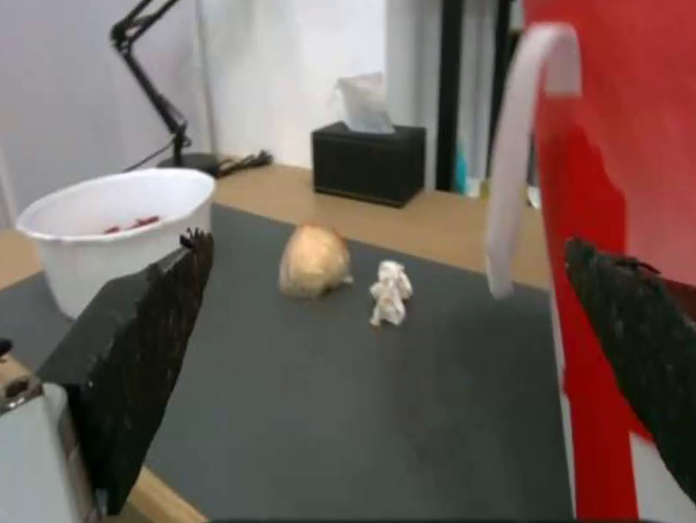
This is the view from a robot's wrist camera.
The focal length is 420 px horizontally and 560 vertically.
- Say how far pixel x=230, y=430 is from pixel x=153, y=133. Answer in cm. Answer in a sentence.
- The segment joining pixel x=230, y=430 and pixel x=153, y=133 has a length of 100.3 cm.
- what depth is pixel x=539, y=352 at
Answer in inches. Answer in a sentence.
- The distance between the lens and pixel x=539, y=352 is 17.3 in.
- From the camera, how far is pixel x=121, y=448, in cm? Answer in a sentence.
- Pixel x=121, y=448 is at a depth of 7.9 cm.
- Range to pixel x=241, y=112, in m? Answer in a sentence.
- The estimated depth of pixel x=241, y=112 from the camera is 1.099 m.
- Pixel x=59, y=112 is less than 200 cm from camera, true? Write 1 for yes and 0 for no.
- 1
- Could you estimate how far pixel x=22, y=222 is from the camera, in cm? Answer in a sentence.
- The camera is separated from pixel x=22, y=222 by 48.0 cm.
